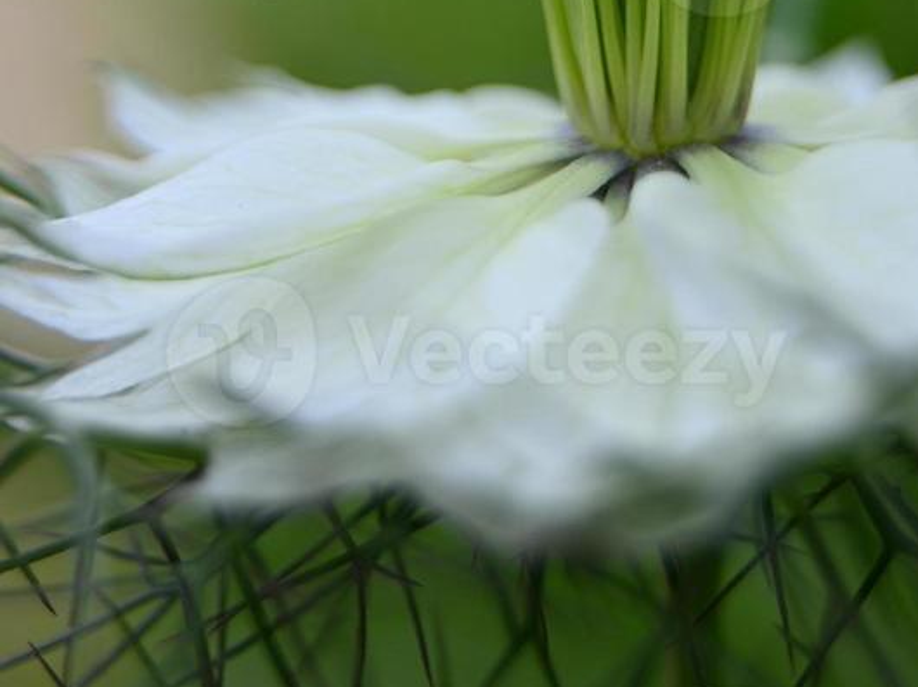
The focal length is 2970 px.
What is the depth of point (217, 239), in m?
0.085
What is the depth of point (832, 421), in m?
0.070
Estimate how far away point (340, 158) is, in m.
0.089
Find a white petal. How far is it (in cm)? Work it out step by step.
Pixel: (260, 203)
Endpoints: (49, 241), (523, 158)
Span in the image = √((523 − 49)² + (241 − 158)²) = 481 px
Real span ≈ 1.4 cm
Depth = focal length × real span ÷ span in the image = 2970 × 1.4 ÷ 481 = 8.6 cm
